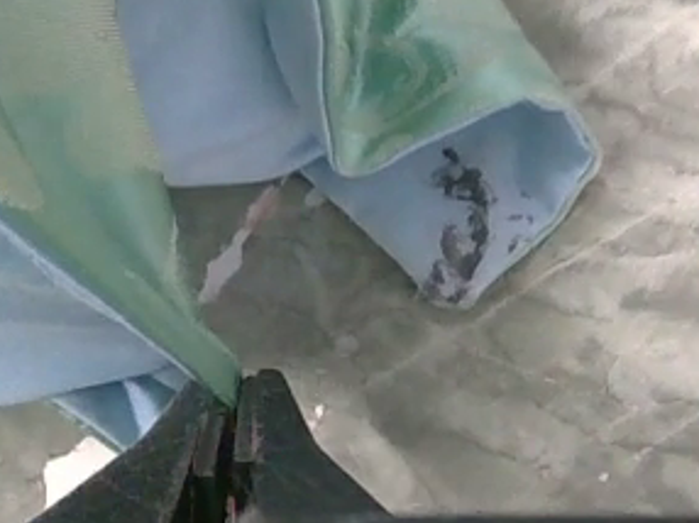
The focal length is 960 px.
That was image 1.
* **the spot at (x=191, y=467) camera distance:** 104 mm
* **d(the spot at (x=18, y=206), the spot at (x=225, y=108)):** 68 mm
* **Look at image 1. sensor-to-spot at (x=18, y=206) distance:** 125 mm
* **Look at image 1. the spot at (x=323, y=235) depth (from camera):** 196 mm
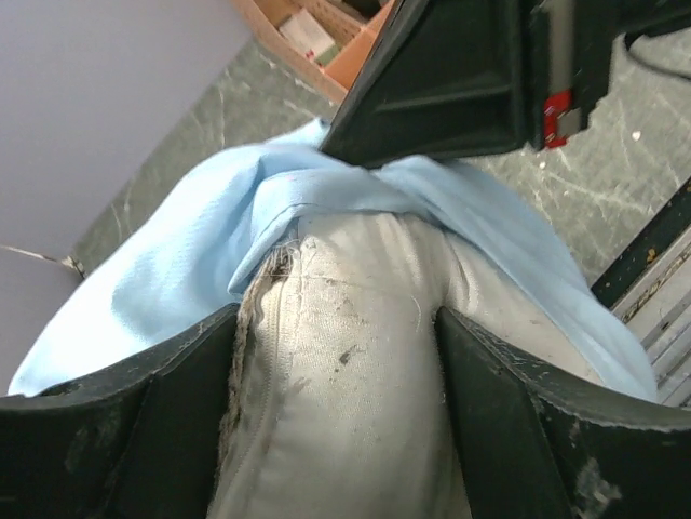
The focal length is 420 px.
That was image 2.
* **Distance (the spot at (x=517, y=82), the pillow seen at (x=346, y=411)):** 119 mm
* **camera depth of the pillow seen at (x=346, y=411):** 117 mm
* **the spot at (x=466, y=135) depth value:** 160 mm
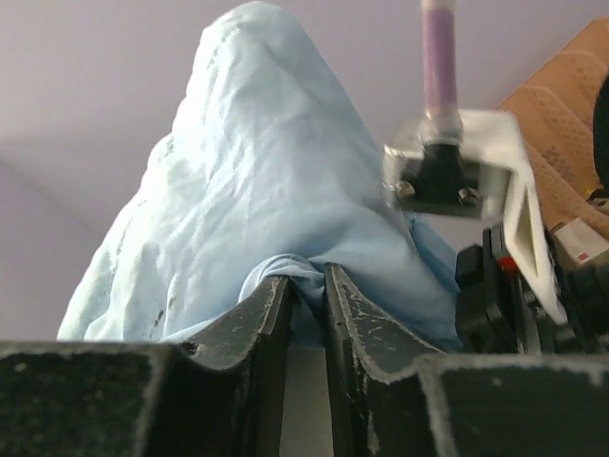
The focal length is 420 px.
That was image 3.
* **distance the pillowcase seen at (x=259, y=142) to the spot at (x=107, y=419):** 146 mm
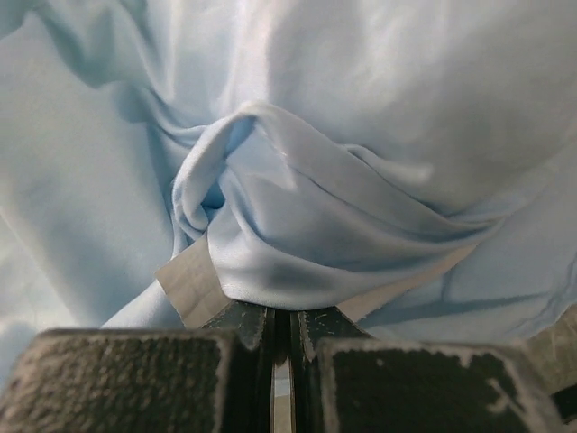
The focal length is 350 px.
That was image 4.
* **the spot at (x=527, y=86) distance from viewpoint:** 121 mm
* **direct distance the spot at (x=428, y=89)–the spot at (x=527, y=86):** 34 mm
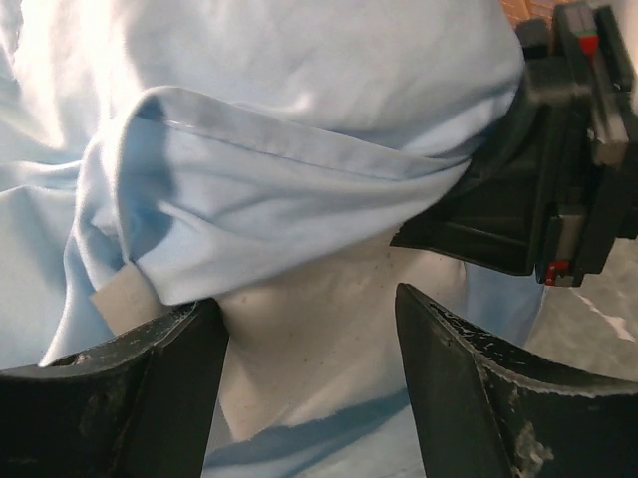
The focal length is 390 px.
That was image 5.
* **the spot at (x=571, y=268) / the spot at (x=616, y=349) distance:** 390 mm
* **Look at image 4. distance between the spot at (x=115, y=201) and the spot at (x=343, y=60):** 125 mm
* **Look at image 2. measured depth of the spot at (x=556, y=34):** 125 mm
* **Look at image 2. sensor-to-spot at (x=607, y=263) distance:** 468 mm
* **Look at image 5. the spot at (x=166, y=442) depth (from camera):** 89 mm
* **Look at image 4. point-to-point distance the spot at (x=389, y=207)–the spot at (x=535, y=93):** 63 mm
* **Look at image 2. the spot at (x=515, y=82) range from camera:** 140 mm
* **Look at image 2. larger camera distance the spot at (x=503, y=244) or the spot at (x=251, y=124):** the spot at (x=251, y=124)
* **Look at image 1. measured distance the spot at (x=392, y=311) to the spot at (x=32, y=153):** 80 mm
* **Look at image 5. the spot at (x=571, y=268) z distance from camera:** 164 mm
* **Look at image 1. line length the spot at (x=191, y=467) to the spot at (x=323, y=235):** 97 mm
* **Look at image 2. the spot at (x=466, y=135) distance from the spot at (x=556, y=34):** 44 mm
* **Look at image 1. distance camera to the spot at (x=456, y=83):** 177 mm
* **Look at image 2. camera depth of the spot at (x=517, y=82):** 140 mm
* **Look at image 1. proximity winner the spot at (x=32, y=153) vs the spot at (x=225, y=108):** the spot at (x=32, y=153)
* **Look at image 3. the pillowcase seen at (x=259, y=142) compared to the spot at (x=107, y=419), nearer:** the spot at (x=107, y=419)
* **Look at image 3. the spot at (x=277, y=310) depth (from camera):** 99 mm
